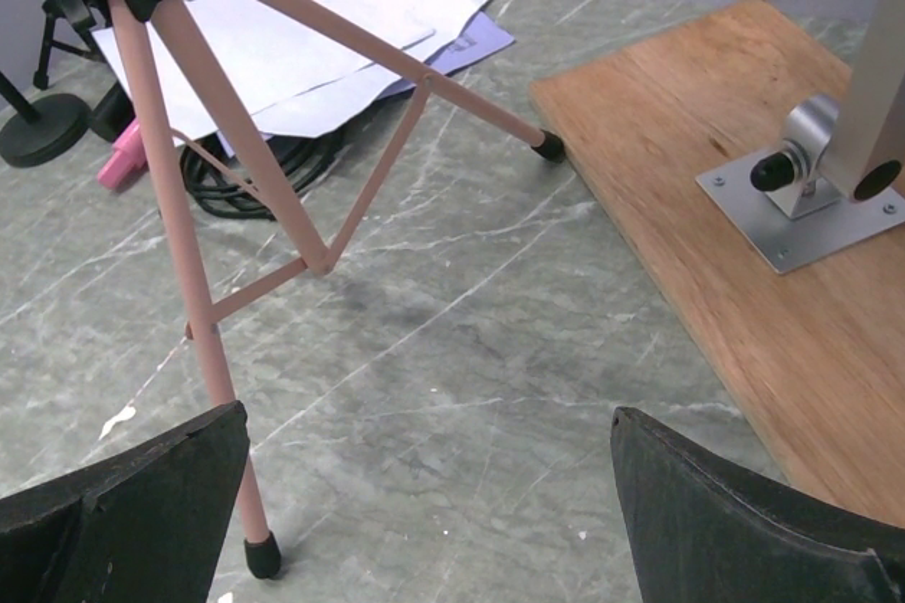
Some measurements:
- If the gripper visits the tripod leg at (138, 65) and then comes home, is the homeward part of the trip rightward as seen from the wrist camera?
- yes
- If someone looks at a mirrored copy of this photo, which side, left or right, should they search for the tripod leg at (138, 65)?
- right
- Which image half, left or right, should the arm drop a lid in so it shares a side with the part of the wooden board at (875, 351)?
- right
